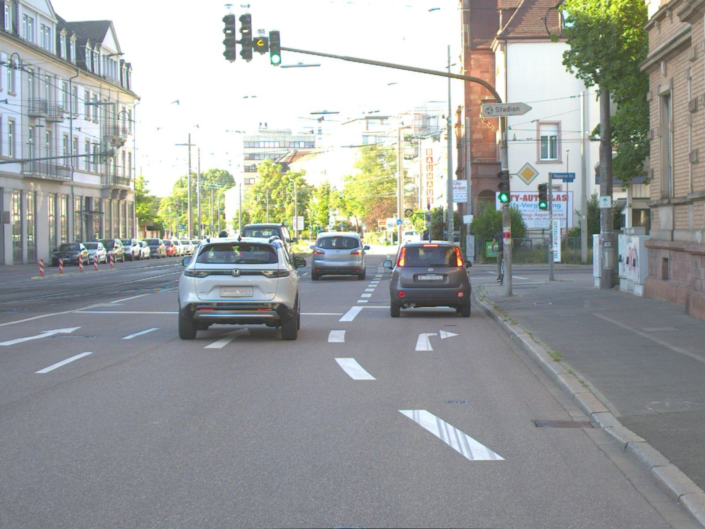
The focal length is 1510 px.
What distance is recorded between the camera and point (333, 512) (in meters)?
8.30

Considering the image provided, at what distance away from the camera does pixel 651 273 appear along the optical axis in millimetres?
34265

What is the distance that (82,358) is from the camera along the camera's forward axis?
60.0ft

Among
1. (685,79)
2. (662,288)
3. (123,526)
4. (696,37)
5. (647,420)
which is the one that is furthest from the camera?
(662,288)

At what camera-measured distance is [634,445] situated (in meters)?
11.0

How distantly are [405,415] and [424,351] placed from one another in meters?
7.37

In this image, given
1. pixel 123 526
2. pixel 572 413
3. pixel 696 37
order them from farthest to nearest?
pixel 696 37 → pixel 572 413 → pixel 123 526

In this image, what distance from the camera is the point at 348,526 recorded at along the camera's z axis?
7.90m

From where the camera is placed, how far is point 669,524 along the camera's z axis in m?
7.97

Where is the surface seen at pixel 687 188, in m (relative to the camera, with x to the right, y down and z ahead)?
(6.76, -1.52, 30.40)

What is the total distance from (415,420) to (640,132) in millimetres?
27922

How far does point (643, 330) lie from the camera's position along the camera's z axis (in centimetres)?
2234

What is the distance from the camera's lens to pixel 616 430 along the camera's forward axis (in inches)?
470

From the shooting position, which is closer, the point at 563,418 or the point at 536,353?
the point at 563,418

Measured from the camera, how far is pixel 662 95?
33156 millimetres

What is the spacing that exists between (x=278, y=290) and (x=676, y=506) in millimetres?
13552

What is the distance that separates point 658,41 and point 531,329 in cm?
1324

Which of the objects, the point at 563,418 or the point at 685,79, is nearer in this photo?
the point at 563,418

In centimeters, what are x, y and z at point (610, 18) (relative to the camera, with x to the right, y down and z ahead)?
(611, -576, 3558)

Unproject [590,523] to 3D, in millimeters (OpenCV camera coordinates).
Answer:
(1272, 1371, 8059)

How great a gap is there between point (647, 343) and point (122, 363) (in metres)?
6.80

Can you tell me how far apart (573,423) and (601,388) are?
2.20 metres

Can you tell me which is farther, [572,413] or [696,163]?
[696,163]
